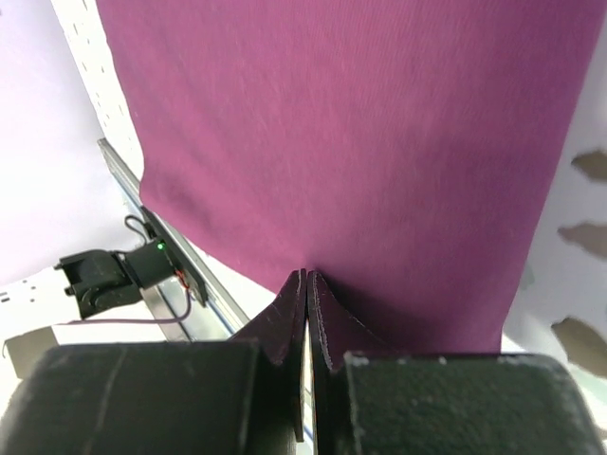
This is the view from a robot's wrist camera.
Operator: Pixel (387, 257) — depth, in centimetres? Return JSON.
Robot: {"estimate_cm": 10.5}
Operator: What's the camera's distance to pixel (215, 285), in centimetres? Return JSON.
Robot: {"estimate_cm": 48.9}
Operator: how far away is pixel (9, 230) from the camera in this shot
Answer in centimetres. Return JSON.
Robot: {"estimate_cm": 68.5}
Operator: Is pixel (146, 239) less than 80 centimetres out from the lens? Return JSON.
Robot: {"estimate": true}
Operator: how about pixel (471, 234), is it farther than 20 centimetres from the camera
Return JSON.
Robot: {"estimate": false}
